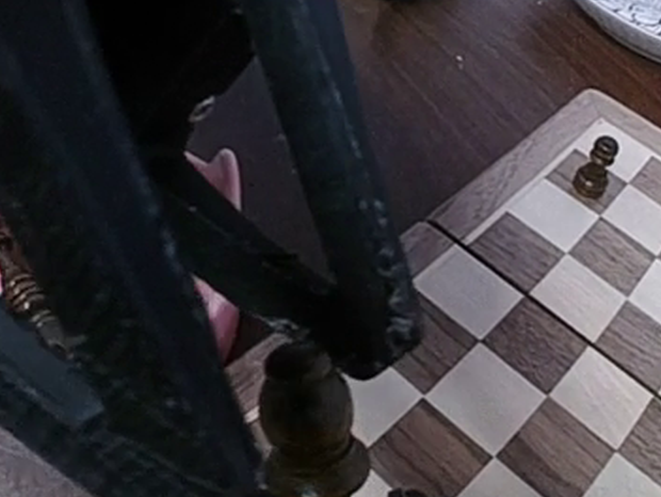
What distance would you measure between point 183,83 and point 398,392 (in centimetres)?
13.2

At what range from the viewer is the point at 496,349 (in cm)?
21.5

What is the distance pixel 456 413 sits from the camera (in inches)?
7.89

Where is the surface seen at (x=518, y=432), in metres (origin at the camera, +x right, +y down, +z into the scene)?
(0.061, 0.060, 0.196)

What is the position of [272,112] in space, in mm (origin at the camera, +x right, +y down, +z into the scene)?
(-30, -71, 326)

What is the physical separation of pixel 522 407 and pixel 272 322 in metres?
0.128

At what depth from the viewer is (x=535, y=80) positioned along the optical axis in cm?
36.0

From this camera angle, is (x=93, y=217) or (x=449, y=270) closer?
(x=93, y=217)

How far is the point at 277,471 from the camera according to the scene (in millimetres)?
79

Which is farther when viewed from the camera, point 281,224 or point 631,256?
point 281,224

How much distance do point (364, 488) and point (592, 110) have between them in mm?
225

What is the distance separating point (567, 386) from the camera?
0.207 metres

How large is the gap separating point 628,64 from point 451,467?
0.311 m

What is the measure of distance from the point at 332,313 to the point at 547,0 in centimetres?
41.0

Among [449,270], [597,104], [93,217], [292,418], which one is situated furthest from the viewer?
[597,104]

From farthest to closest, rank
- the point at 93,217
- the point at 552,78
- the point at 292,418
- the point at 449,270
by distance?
the point at 552,78, the point at 449,270, the point at 292,418, the point at 93,217

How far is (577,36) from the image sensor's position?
1.299 feet

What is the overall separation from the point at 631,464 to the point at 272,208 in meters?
0.182

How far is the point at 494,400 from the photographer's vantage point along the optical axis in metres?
0.203

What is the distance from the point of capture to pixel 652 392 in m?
0.205

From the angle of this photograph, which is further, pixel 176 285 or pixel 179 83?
pixel 179 83

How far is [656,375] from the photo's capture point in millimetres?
209

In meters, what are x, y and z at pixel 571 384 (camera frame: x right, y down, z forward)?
(0.082, 0.048, 0.207)
